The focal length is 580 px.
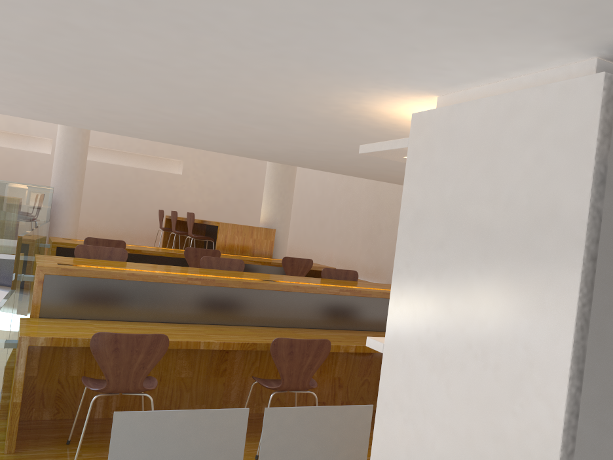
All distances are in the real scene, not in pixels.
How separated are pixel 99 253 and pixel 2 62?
3.64 meters

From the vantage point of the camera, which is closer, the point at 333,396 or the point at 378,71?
the point at 378,71

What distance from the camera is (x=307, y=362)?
11.2ft

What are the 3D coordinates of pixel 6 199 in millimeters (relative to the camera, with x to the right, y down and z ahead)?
(-3167, -322, 6177)

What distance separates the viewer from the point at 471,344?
0.74 metres

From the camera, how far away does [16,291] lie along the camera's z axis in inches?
139

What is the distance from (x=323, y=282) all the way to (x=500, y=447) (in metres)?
4.13

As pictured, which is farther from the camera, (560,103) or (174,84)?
(174,84)

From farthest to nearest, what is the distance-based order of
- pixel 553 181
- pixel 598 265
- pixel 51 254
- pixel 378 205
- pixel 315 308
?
1. pixel 378 205
2. pixel 51 254
3. pixel 315 308
4. pixel 553 181
5. pixel 598 265

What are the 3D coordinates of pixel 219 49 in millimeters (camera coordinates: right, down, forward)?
(-120, -249, 801)

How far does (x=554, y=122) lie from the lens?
66 cm

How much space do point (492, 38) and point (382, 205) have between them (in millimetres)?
8030

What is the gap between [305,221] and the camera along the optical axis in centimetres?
1092

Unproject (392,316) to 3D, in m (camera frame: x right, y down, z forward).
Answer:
(0.13, 0.13, 0.91)

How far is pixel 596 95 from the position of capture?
0.61 metres

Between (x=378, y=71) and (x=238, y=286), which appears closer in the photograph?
(x=378, y=71)

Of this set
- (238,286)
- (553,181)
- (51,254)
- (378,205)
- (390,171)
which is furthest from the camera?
(378,205)

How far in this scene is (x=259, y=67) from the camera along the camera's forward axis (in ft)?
2.84

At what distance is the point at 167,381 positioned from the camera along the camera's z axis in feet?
12.6

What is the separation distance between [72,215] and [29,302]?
4504mm

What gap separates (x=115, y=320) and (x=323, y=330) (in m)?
1.47

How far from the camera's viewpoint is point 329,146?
1559 millimetres

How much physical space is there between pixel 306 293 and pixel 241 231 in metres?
3.22
